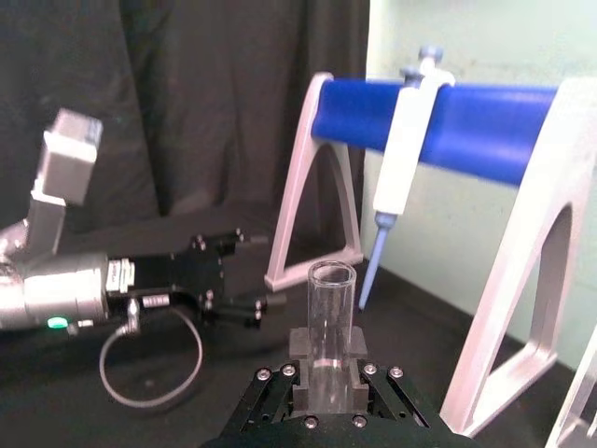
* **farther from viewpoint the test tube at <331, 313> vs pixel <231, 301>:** Pixel <231, 301>
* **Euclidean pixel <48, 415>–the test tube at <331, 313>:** 33.0 centimetres
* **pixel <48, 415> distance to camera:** 32.4 centimetres
